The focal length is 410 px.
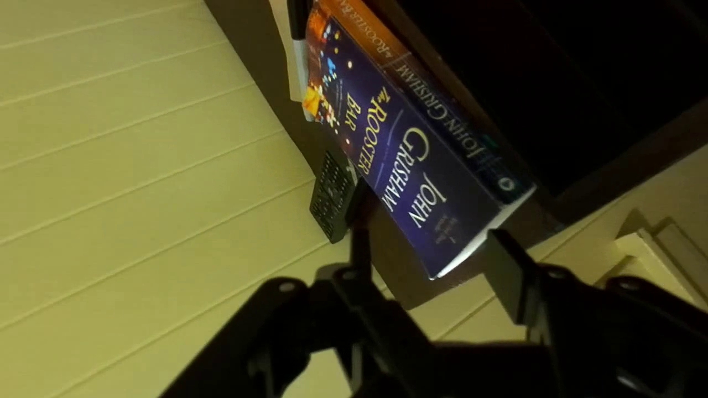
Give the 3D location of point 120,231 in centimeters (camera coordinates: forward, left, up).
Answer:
(44.0, 25.5, -3.3)

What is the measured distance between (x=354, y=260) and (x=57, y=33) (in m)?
0.59

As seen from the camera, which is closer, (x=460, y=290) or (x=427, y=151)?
(x=427, y=151)

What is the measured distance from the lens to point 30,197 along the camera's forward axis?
0.43 metres

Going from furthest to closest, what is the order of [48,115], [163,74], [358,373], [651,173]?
[163,74], [48,115], [651,173], [358,373]

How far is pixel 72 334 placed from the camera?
390 mm

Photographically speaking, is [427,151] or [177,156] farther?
[177,156]

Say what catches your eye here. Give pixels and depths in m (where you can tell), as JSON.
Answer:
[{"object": "marker", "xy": [299, 33]}, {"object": "book", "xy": [387, 143], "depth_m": 0.271}, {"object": "shelf", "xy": [396, 260], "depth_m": 0.416}, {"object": "black remote", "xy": [331, 195], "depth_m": 0.416}]

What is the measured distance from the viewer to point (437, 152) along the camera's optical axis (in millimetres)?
233

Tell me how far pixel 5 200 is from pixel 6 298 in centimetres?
10.5

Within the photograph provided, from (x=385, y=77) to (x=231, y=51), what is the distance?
16.08 inches

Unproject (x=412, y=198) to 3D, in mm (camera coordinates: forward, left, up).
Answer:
(270, -38, 2)

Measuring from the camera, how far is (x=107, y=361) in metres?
0.39

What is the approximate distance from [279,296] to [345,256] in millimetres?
383

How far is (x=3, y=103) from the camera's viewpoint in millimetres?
466

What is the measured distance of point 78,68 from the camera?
1.667 ft

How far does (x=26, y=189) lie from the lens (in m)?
0.43

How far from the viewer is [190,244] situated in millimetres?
453
